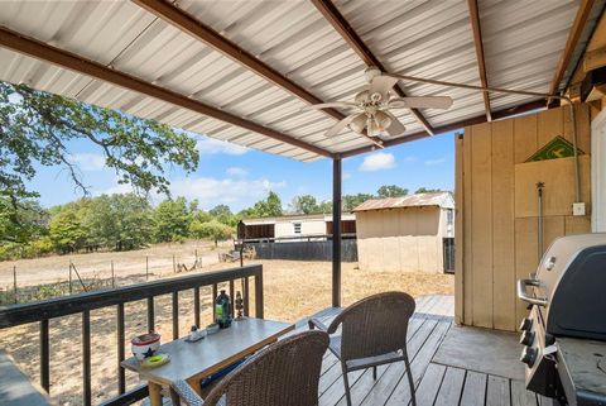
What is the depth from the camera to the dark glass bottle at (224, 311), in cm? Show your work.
Edges: (222, 289), (223, 328)
True size parallel to the image plane ~ 26.7 cm
Size in pixels = sqrt((223 - 222)**2 + (328 - 289)**2) = 39 px
Focal length ~ 310 px
Distance from the camera = focal length * true size / size in pixels = 310 * 26.7 / 39 = 212.2 cm
